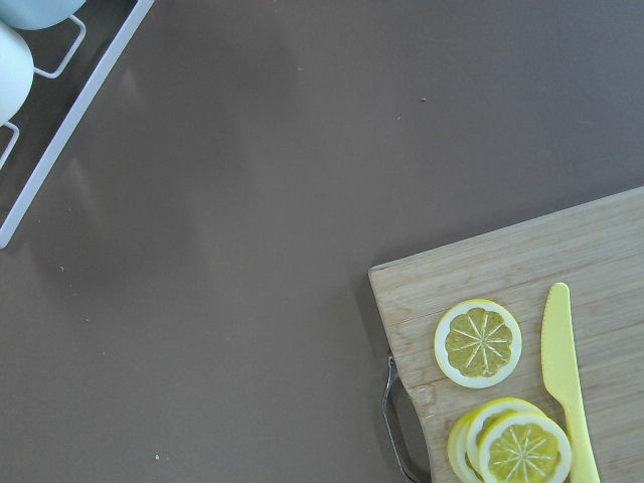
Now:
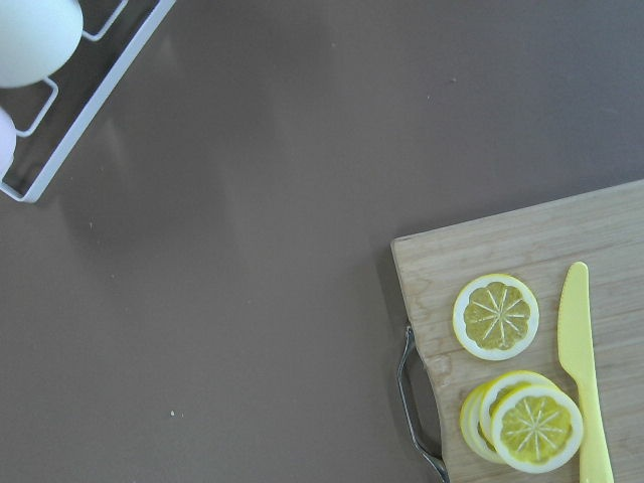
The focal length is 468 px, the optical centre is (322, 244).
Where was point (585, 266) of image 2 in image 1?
[565, 286]
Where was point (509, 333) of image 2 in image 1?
[492, 359]
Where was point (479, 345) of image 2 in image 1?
[462, 373]
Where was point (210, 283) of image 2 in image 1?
[186, 321]
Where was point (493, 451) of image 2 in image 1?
[481, 480]
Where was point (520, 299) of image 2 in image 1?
[502, 324]
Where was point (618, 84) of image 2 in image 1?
[592, 96]
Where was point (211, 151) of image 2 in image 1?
[180, 186]
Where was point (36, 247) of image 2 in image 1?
[7, 293]
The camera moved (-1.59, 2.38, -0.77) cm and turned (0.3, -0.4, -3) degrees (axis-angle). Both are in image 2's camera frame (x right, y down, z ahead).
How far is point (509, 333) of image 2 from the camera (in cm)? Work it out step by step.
In image 1: (492, 359)
Lens distortion: small
Corrected for the turn = (492, 359) rotated by (-0.3, 0.4, 3) degrees = (490, 371)
Shift in y = 371 − 333 = 38 px
Pixels from centre = 371 − 244 = 127 px
Depth = (focal length × move down − pixels from centre × move ahead) / shift = (468 × 2.38 − 127 × (-0.77)) / 38 = (1113.84 − (-97.79)) / 38 = 1211.63 / 38 = 31.9 cm
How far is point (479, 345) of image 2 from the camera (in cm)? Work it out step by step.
In image 1: (462, 373)
Lens distortion: small
Corrected for the turn = (462, 373) rotated by (-0.3, 0.4, 3) degrees = (459, 383)
Shift in y = 383 − 345 = 38 px
Pixels from centre = 383 − 244 = 139 px
Depth = (focal length × move down − pixels from centre × move ahead) / shift = (468 × 2.38 − 139 × (-0.77)) / 38 = (1113.84 − (-107.03)) / 38 = 1220.87 / 38 = 32.1 cm
